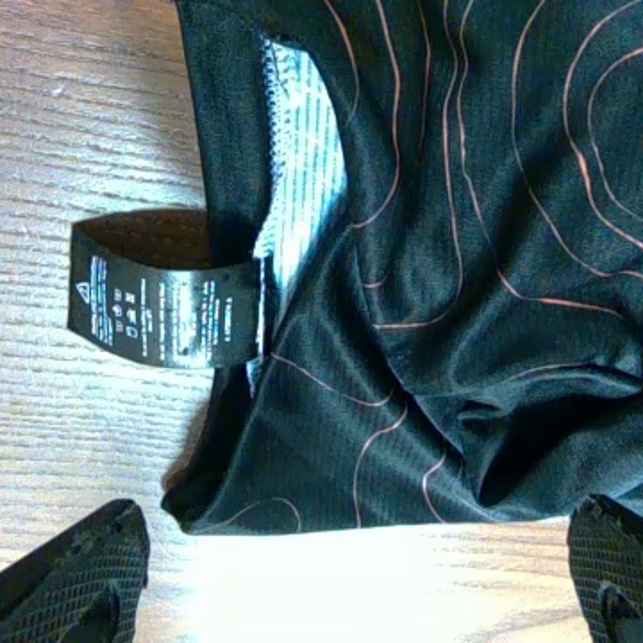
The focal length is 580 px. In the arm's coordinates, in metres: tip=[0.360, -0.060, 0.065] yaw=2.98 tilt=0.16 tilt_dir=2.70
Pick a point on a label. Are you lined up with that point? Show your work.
Label: pixel (170, 293)
Going straight down, the gripper lands at: (321, 344)
Error right in the picture: about -0.035 m
Error up in the picture: about 0.018 m
Picture right, in the arm's axes = (cos(yaw), sin(yaw)) = (cos(2.98), sin(2.98)) = (-0.987, 0.161)
Picture up, in the arm's axes = (-sin(yaw), cos(yaw)) = (-0.161, -0.987)
Move = error right * picture right + error up * picture up = -0.035 * (-0.987, 0.161) + 0.018 * (-0.161, -0.987) = (0.032, -0.023) m
New position = tip + move = (0.360, -0.060) + (0.032, -0.023) = (0.392, -0.083) m
Length of the move = sqrt(0.032^2 + (-0.023)^2) = 0.039 m
Lined up (within 0.02 m)? 0.039 >= 0.02, so no
